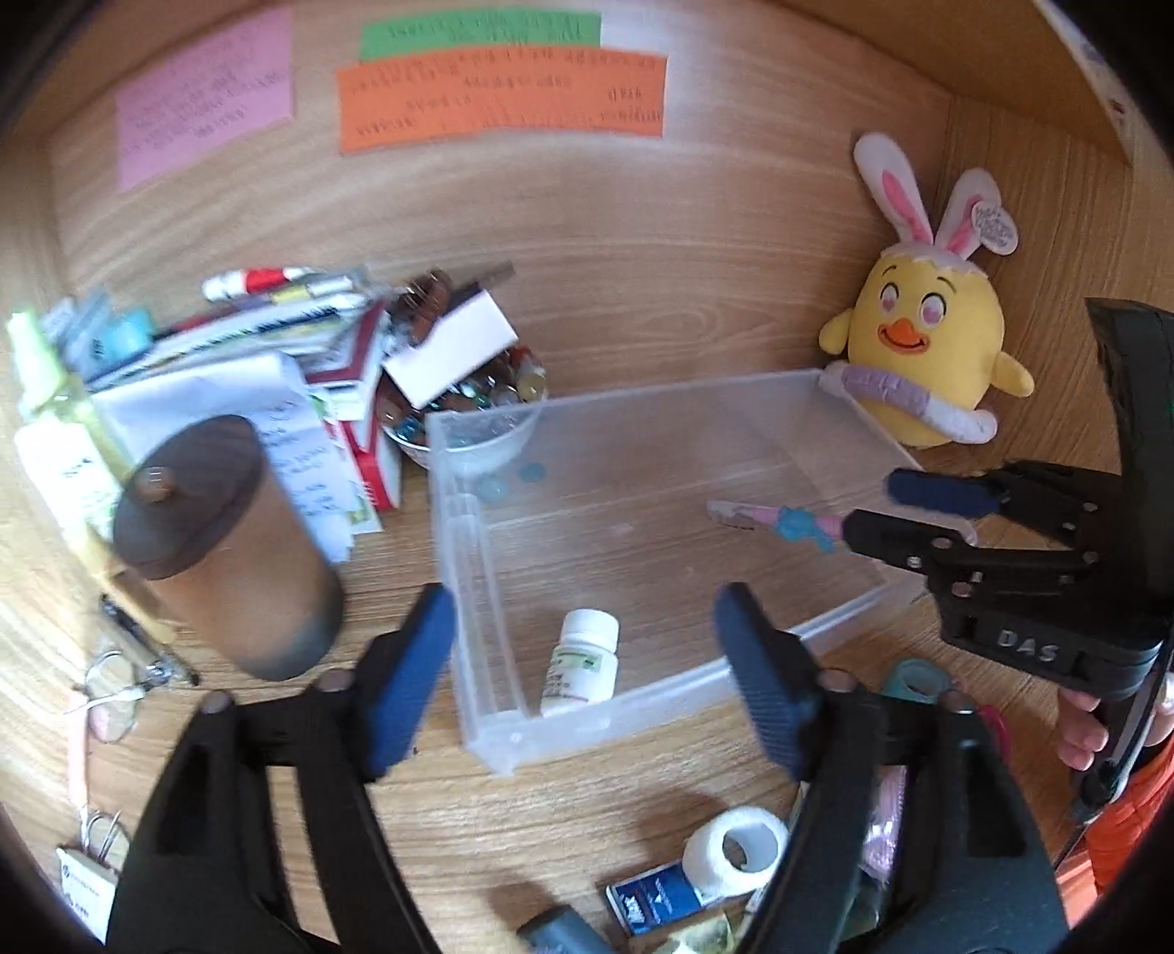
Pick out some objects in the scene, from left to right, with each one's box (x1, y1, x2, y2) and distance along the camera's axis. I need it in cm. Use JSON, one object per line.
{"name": "brown canister", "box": [113, 415, 343, 680], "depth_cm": 11.9}
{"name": "clear plastic bin", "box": [427, 370, 922, 773], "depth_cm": 27.9}
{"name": "white pill bottle", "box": [540, 608, 620, 716], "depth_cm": 17.3}
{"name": "yellow plush toy", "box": [819, 133, 1034, 448], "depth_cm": 26.8}

